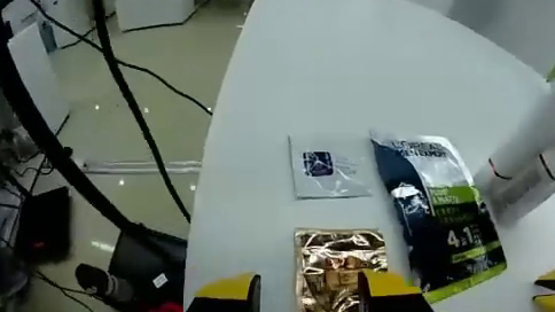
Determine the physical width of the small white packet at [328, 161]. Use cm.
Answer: Close to 5.9 centimeters.
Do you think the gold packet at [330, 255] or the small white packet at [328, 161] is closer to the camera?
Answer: The gold packet sits closer.
